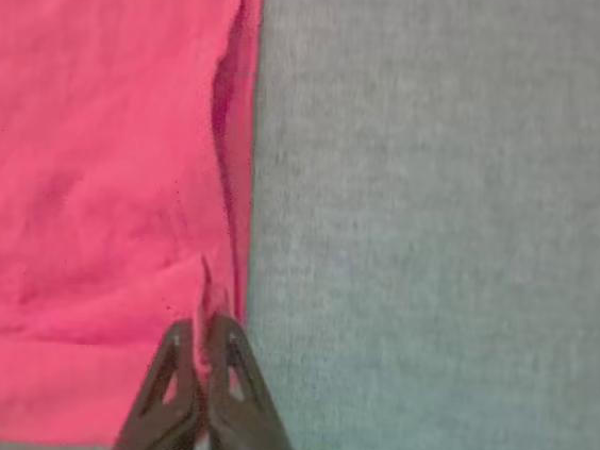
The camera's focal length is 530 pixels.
The spot at pixel x=0, y=34 lies at roughly 6 inches from the camera.
Along the optical axis, the spot at pixel x=207, y=96 is offset behind the spot at pixel x=55, y=421 by 1 inch.
The 3D distance between the spot at pixel x=207, y=96 and the spot at pixel x=0, y=34 comes to 3 inches.
The spot at pixel x=243, y=159 and the spot at pixel x=404, y=188 are 2 inches apart.
The camera is separated from the spot at pixel x=243, y=159 by 6 inches.
